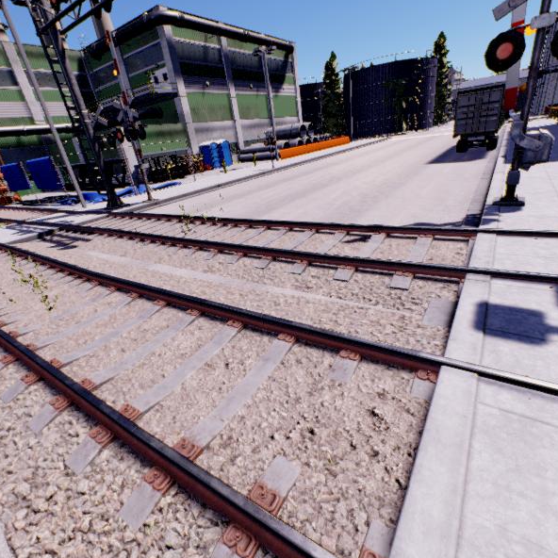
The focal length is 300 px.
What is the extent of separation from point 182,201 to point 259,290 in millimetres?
13509

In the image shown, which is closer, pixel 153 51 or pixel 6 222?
pixel 6 222

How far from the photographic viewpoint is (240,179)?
2203 centimetres

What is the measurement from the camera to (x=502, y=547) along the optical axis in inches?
70.9

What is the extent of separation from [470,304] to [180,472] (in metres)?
3.94

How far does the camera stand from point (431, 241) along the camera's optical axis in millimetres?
6543

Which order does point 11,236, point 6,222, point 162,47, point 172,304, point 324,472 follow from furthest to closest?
point 162,47
point 6,222
point 11,236
point 172,304
point 324,472

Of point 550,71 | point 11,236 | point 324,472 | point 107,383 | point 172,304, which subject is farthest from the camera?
point 550,71

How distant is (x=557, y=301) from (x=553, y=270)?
1032 millimetres

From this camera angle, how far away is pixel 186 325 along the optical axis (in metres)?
4.84

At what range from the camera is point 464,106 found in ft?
56.7

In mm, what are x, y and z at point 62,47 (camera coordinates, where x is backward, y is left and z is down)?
(-13642, 9677, -10356)

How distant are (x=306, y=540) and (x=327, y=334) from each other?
2.17 meters

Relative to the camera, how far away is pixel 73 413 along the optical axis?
136 inches

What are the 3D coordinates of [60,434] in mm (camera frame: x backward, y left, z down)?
(-3247, 2325, 1655)

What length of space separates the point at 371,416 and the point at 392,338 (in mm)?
1237

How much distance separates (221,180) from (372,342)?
68.9 ft

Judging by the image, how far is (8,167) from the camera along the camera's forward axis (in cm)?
2353

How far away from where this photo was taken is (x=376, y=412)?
2.91 m

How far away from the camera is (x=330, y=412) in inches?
118

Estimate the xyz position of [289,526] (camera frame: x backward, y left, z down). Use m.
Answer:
(-1.97, -0.07, 1.62)

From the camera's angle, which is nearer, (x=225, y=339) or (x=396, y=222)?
(x=225, y=339)

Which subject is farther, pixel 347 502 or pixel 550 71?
pixel 550 71
